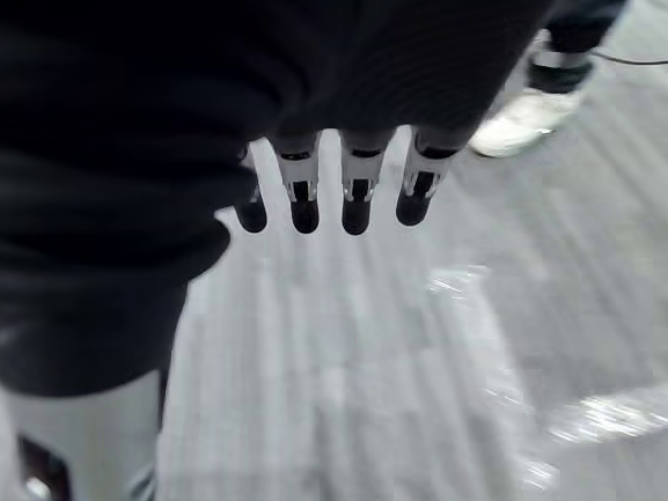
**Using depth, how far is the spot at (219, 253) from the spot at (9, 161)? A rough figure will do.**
3 cm

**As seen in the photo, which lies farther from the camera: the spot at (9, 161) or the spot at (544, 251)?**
the spot at (544, 251)

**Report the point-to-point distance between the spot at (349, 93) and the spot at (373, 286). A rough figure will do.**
66 cm

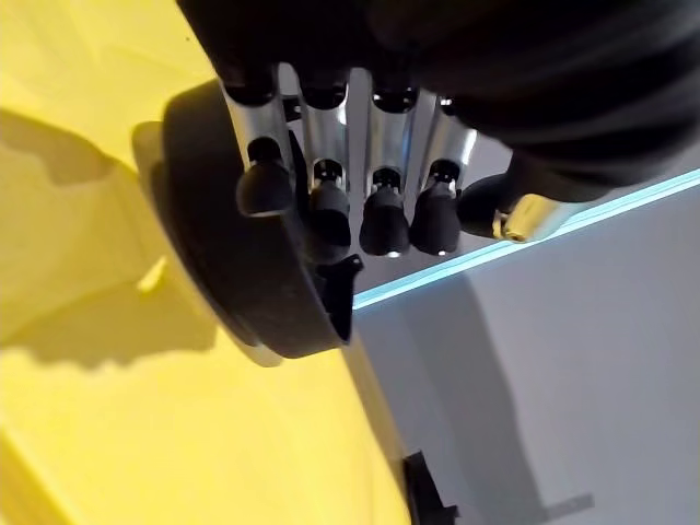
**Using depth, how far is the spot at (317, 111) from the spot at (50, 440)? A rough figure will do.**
12 cm

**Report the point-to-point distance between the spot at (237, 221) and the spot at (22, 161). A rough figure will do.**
8 cm

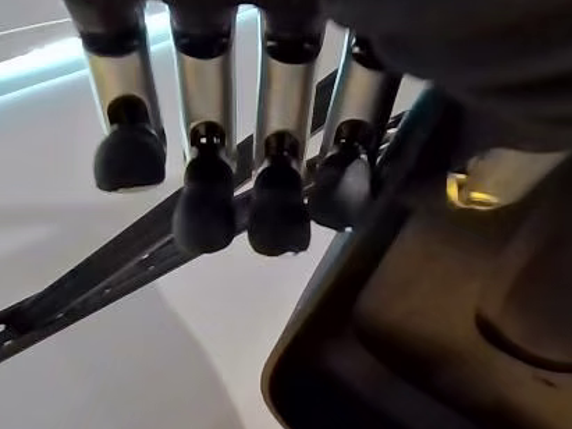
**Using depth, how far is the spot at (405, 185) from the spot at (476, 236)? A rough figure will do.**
5 cm

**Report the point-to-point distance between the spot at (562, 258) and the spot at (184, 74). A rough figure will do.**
12 cm

